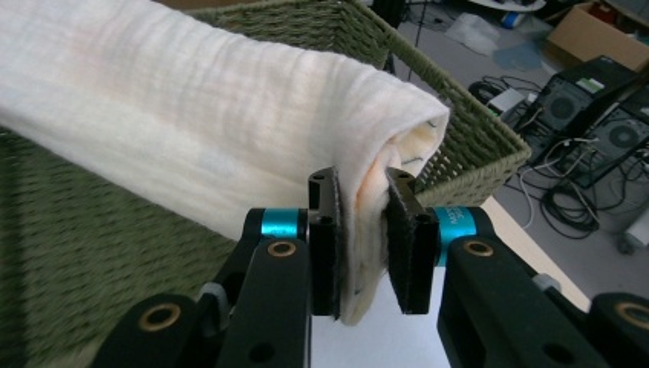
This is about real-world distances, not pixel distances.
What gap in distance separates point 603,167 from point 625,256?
337 millimetres

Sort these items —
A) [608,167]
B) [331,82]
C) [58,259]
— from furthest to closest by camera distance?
[608,167] → [58,259] → [331,82]

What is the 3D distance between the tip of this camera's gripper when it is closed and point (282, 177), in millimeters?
38

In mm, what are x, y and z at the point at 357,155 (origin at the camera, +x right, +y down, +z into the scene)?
(10, -8, 100)

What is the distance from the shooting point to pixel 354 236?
0.303 ft

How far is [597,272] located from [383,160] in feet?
4.730

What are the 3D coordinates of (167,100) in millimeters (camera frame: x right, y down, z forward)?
(-68, -36, 144)

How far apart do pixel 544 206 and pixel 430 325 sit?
4.251ft

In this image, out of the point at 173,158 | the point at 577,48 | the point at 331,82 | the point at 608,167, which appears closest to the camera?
the point at 331,82

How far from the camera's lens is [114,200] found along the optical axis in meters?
0.291

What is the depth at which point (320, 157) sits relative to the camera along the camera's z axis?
12.5cm

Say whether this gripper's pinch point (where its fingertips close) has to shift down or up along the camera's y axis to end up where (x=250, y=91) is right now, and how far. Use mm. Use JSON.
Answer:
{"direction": "up", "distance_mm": 44}

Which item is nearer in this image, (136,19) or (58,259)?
(136,19)

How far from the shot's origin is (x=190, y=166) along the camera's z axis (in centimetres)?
14.7

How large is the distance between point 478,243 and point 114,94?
160 millimetres

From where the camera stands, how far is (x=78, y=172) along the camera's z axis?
0.989ft

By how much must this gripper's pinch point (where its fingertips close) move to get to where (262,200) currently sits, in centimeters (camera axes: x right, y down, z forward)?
(-3.6, 0.1, 3.3)

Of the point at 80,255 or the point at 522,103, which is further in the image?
the point at 522,103

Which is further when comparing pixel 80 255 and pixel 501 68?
pixel 501 68

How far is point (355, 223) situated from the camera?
0.094m

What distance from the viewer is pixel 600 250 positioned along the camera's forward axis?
1209mm

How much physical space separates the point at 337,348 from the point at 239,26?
300 mm

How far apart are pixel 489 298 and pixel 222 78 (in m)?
0.126

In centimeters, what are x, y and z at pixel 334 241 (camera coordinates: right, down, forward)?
(0.2, 1.3, 7.6)

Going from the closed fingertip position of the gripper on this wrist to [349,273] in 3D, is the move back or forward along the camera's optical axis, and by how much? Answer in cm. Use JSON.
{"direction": "back", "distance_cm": 2.2}

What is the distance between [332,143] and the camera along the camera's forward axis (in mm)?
118

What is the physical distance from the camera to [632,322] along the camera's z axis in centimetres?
5.2
